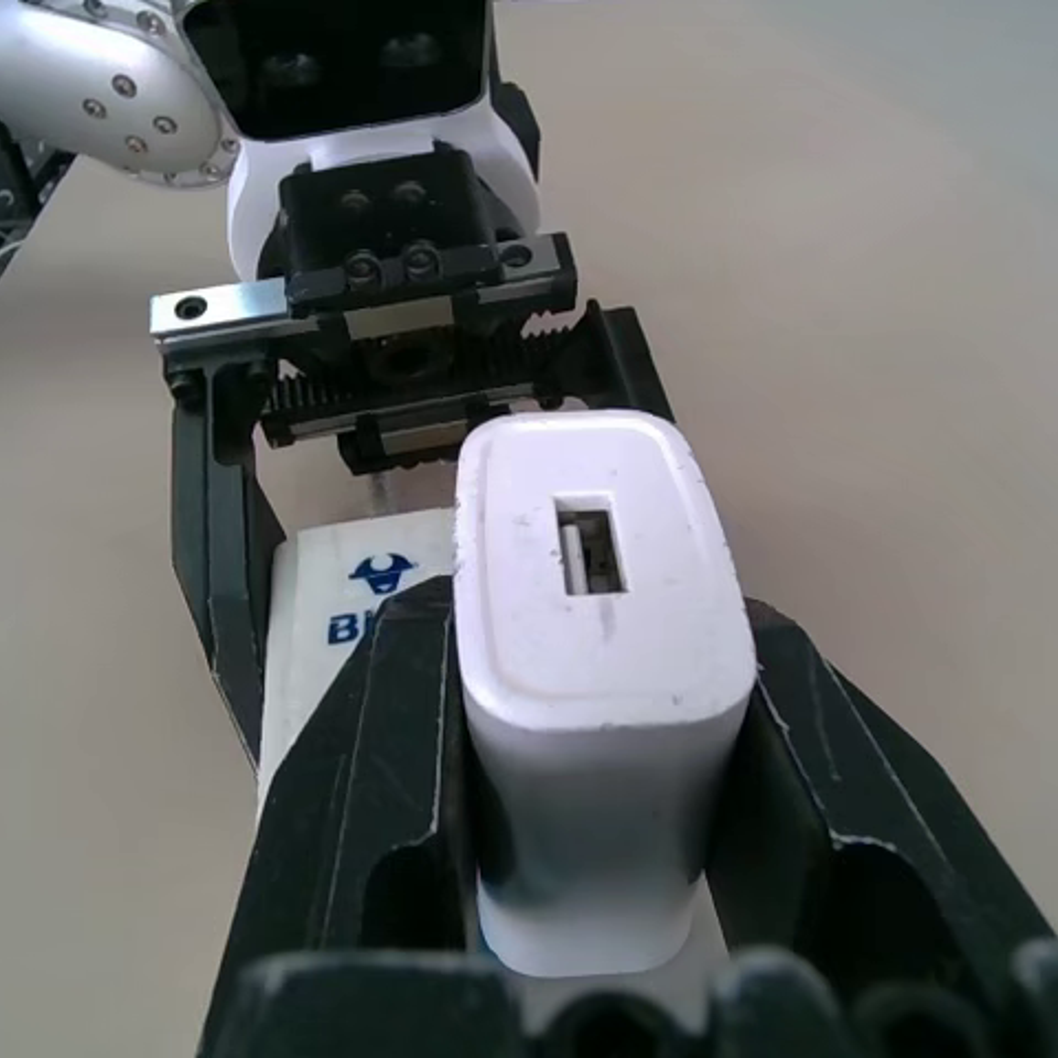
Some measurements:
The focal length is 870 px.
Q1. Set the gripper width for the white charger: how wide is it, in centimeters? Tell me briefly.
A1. Around 2.2 centimeters, I'd say.

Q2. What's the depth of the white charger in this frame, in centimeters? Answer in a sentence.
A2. That's 6.8 centimeters.

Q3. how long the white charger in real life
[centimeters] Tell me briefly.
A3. 5.8 centimeters end to end.

